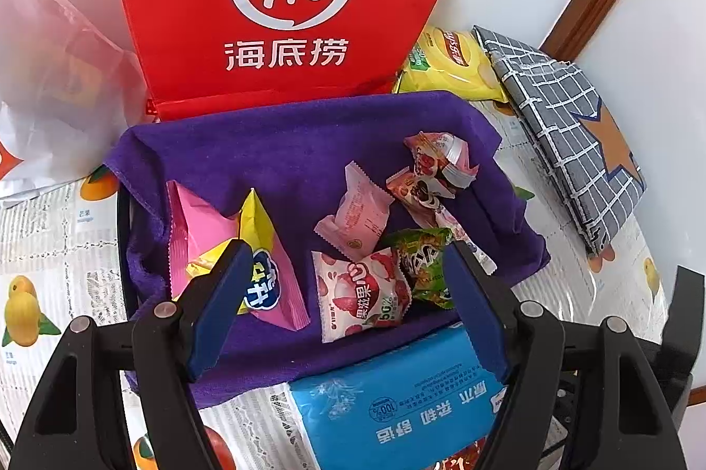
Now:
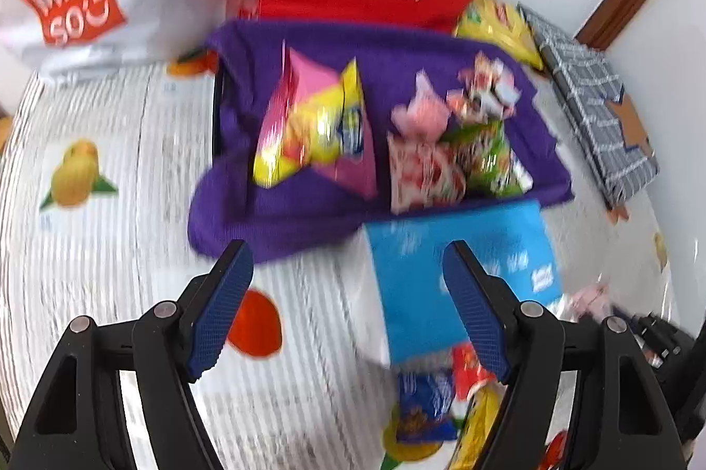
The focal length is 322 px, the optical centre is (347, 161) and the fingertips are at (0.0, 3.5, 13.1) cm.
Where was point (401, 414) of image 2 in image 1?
out of view
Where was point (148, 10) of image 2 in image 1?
[35, 148]
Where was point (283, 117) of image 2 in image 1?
[185, 267]
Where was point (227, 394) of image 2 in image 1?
out of view
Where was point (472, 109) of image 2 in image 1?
[418, 195]
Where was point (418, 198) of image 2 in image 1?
[354, 324]
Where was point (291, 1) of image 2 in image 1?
[189, 98]
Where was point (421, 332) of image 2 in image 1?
out of view
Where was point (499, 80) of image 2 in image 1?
[447, 162]
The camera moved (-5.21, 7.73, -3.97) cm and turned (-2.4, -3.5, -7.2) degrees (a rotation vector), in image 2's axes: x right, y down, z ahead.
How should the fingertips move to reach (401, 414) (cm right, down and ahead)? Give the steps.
Match in image 1: out of view, so can't triangulate
Depth ≈ 17.4 cm
Right of the camera ≈ 3.8 cm
Down from the camera ≈ 17.9 cm
Offset = (right, down, depth) − fingertips = (3.8, 17.9, 17.4) − (0.0, 3.5, 13.1) = (3.8, 14.4, 4.3) cm
Between the fingers? no
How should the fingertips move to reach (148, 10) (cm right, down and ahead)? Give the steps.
Match in image 1: (35, 148)
Lens distortion: too large to triangulate
Depth ≈ 20.1 cm
Right of the camera ≈ -16.1 cm
Down from the camera ≈ -12.2 cm
Offset = (right, down, depth) − fingertips = (-16.1, -12.2, 20.1) − (0.0, 3.5, 13.1) = (-16.1, -15.7, 7.0) cm
Between the fingers? no
